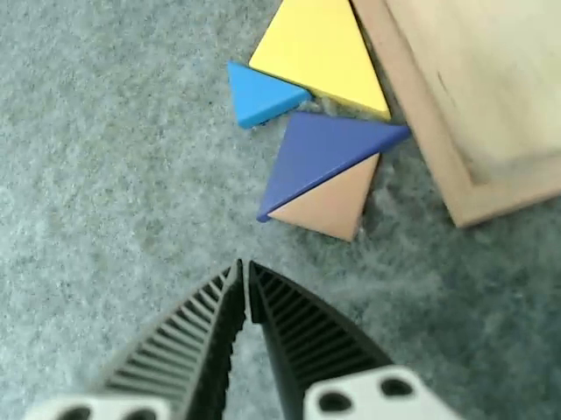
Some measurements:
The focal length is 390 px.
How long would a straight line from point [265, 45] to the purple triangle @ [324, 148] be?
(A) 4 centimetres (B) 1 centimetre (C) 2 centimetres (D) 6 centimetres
D
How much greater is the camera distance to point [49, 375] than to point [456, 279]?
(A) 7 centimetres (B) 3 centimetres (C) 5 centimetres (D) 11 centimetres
A
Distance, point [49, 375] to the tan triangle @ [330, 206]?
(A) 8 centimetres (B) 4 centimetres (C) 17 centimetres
C
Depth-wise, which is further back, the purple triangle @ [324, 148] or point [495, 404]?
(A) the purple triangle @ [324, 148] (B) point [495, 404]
A
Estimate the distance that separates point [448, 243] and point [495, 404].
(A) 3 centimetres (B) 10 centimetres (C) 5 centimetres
C
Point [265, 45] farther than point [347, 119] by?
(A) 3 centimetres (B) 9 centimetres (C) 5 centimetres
A
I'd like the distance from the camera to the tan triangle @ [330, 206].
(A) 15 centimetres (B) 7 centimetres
A
